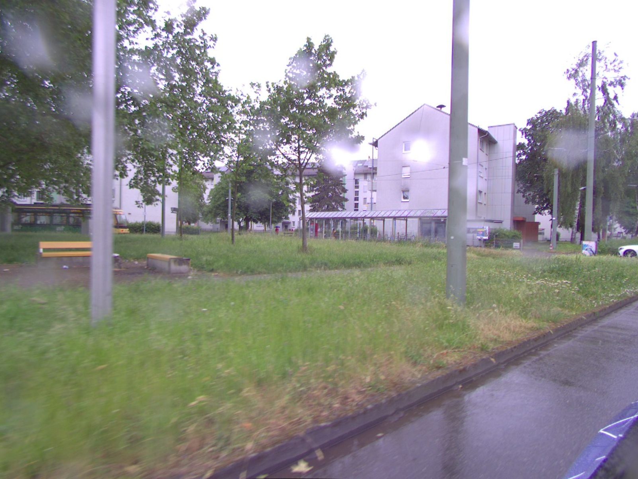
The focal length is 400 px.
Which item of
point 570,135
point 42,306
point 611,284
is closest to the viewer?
point 42,306

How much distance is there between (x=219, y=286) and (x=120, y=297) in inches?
72.1

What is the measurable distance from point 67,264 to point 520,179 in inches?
2130

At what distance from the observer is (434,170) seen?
43.4m

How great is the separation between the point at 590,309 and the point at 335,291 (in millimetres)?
4805

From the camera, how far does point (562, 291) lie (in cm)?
810

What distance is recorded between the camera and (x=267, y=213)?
49213 millimetres

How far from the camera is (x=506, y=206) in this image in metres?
44.9

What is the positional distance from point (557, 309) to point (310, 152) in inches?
456

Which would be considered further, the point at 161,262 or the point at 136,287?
the point at 161,262

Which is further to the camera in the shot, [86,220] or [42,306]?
[86,220]

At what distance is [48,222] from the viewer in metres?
39.2

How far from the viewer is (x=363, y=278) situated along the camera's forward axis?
8.12m

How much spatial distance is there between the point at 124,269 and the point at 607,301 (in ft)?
39.5

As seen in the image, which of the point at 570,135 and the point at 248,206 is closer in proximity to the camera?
the point at 570,135

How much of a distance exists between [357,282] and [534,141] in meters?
47.6

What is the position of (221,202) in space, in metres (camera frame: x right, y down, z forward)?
(-12.43, -4.52, 49.48)

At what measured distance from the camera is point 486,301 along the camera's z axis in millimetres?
6874

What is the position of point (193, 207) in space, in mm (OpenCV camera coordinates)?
(-24872, -6081, 76575)

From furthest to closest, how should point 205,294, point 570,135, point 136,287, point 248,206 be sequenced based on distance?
point 248,206, point 570,135, point 205,294, point 136,287

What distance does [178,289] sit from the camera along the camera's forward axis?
6.06 meters

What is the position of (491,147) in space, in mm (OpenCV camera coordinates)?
(19220, -9969, 45521)

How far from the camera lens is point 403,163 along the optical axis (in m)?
44.9
